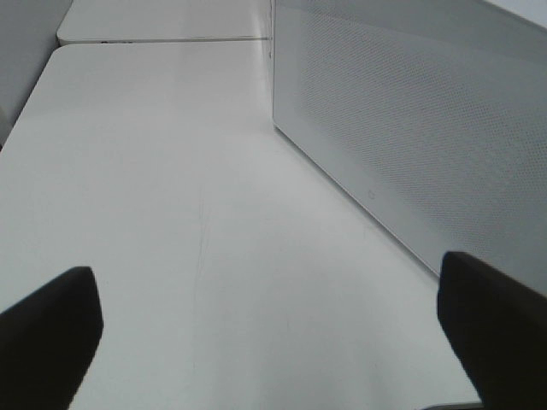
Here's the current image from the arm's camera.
Determine whether the spot at (232, 169) is positioned farther from the camera than the door seen at (409, 111). True or false?
true
The spot at (313, 237): less than 90 cm from camera? True or false?
true
How far does the spot at (532, 200) lie from the point of view of this shot? I need it in centimeters.
27.2
I'm trying to tell which is farther from the camera, the spot at (322, 134) or the spot at (465, 260).
spot at (322, 134)
How far away from the viewer does the spot at (187, 303) sit? I need it in centimeters.
38.0
So how far away from us is the spot at (201, 26) in this picture? I need it in centimeters.
70.9
